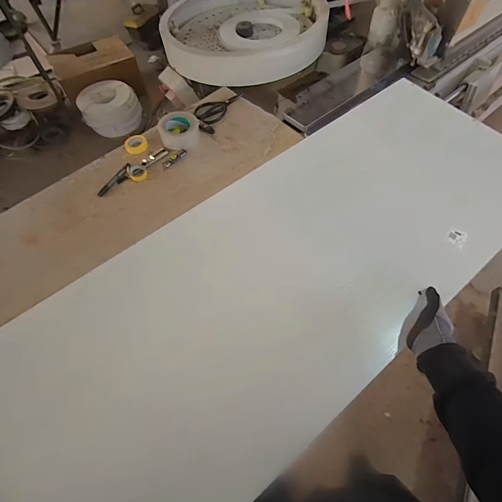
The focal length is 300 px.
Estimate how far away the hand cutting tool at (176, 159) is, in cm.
88.0
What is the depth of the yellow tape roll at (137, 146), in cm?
91.6
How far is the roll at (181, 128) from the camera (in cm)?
90.3
